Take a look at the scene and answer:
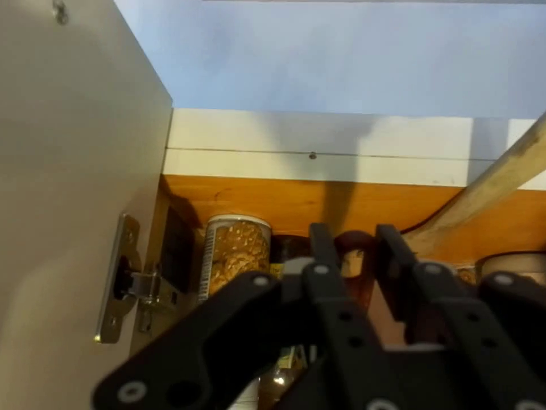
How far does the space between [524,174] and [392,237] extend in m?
0.110

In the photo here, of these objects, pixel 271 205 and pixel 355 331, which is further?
pixel 271 205

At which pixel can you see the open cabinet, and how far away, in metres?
[317,210], 0.308 metres

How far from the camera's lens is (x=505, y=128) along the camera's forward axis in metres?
0.259

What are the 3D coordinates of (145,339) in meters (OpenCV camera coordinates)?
(-0.081, 0.086, 0.266)

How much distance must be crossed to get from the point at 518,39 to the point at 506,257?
0.414 m

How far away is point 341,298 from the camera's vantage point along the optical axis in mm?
107

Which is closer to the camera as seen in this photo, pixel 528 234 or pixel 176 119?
pixel 176 119

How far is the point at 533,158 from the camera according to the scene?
19.9 cm

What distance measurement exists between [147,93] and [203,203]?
0.319 ft

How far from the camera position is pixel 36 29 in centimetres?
14.3

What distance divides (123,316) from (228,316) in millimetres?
128

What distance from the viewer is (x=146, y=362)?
0.289 ft

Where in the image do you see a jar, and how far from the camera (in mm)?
(238, 247), 318 mm

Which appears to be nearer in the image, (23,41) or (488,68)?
(23,41)

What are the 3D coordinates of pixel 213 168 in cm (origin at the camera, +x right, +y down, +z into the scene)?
(-3.7, -2.3, 26.0)

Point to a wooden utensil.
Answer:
(518, 156)

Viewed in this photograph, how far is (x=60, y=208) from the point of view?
157 mm

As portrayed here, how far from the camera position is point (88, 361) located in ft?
0.584

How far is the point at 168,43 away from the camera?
634mm
